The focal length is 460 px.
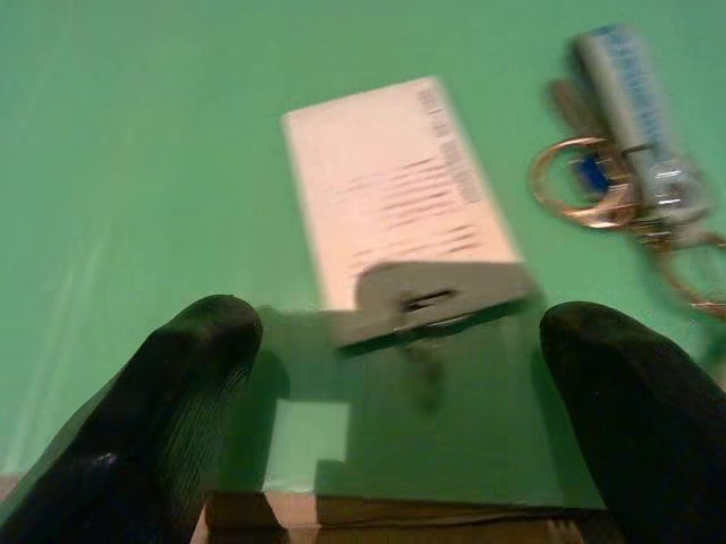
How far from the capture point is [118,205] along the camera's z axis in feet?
0.439

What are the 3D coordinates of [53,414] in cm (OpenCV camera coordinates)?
(-7.5, 3.4, 11.2)

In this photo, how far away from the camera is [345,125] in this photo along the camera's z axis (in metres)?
0.129

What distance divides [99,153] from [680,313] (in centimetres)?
16.4

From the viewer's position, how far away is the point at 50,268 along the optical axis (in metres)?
0.127

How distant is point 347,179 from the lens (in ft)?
0.399

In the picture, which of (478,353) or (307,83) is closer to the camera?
(478,353)

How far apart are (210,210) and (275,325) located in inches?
1.57

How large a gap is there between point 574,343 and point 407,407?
3.9 centimetres

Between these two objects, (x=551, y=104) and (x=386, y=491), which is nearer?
(x=386, y=491)

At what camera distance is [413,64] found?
0.138 metres

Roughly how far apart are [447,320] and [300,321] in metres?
0.036

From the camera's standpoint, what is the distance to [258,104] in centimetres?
13.9

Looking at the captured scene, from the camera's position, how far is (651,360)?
0.068 metres

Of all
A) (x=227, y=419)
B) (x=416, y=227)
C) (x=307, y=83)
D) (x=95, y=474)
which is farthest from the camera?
(x=307, y=83)

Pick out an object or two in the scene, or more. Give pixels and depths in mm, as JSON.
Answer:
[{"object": "white card", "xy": [391, 198], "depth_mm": 118}, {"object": "silvery blue tag", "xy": [630, 85], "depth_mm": 113}]

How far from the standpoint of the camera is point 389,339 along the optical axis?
0.363 feet

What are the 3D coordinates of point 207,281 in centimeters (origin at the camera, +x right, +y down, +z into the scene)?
(-4.2, 0.2, 12.3)
